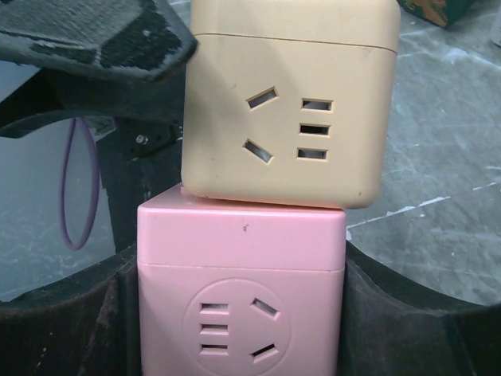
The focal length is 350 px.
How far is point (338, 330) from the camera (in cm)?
9.9
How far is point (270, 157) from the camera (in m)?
0.09
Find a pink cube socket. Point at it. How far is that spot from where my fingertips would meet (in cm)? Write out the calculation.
Where the fingertips would meet: at (246, 233), depth ≈ 14.9 cm
Pink cube socket: at (240, 262), depth ≈ 9.5 cm
Ahead = object depth - fingertip depth = 9.5 - 14.9 = -5.4 cm
Right of the fingertips ≈ 0.0 cm
Down from the fingertips ≈ 0.1 cm
Straight-line distance = √(ahead² + right² + down²) = √((-5.4)² + 0.0² + 0.1²) = 5.4 cm
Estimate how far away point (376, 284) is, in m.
0.08
